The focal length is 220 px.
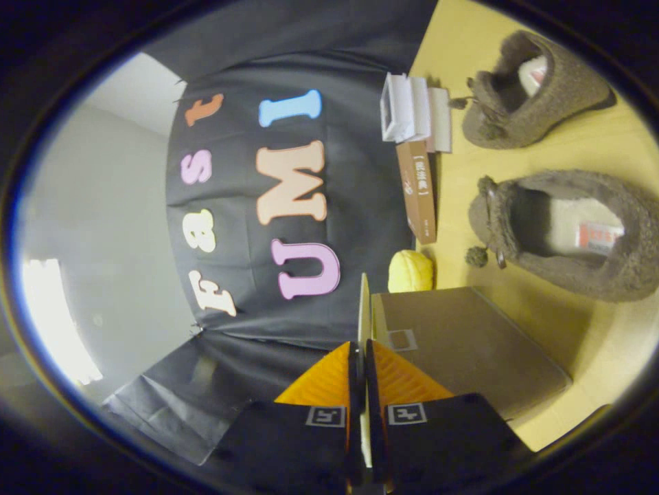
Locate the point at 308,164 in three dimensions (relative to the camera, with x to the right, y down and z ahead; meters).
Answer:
(-0.097, -0.396, 0.885)

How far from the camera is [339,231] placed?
95.5 cm

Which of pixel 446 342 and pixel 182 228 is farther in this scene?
pixel 182 228

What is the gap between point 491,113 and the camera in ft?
0.381

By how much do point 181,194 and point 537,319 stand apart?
1.475 m

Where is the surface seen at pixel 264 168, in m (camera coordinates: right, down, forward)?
(-0.300, -0.405, 0.927)

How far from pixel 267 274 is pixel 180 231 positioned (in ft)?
2.141

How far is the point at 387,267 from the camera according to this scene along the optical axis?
0.964m

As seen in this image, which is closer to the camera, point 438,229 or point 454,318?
point 454,318

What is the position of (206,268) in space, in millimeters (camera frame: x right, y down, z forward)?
(-728, 130, 1176)

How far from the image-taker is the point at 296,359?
3.348 ft

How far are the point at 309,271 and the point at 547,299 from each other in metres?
0.964

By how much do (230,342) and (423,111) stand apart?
4.857ft

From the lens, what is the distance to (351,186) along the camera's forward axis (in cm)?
88.0

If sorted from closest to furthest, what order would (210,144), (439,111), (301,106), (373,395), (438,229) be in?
(373,395) → (439,111) → (438,229) → (301,106) → (210,144)

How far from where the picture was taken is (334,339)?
1147 mm

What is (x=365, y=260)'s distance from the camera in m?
0.975

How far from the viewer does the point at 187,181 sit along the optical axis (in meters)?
1.028

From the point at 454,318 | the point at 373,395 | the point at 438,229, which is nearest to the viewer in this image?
the point at 373,395

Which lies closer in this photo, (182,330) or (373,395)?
(373,395)

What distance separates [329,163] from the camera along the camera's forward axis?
0.865 meters

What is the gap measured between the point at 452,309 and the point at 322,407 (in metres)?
0.230

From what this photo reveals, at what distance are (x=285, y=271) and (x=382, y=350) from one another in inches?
38.85
